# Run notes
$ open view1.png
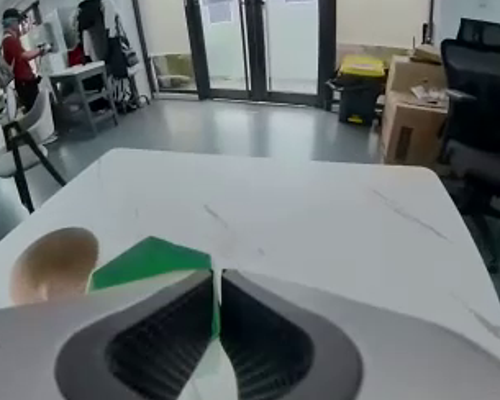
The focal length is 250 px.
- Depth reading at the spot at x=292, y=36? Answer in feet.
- ~7.3 feet
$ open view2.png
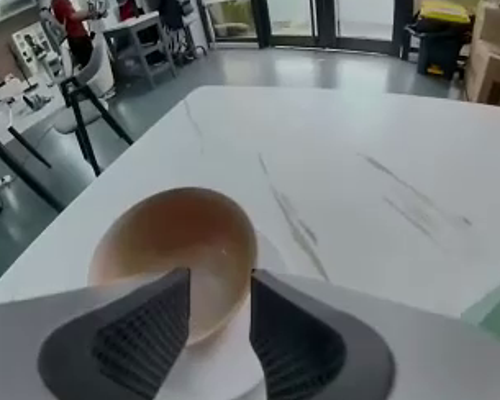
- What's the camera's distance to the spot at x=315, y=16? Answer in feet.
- ~7.0 feet
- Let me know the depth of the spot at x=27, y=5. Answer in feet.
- ~9.9 feet
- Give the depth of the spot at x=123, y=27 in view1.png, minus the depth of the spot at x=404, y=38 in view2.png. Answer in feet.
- 2.0 feet
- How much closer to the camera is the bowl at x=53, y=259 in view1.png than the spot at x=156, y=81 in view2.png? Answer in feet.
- 7.7 feet
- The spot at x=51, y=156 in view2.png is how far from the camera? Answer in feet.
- ~6.1 feet
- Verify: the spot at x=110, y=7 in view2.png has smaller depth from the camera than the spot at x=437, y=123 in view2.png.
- no
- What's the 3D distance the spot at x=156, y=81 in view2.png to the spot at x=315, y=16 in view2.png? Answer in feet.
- ~6.5 feet
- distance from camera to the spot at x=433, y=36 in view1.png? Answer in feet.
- ~5.3 feet
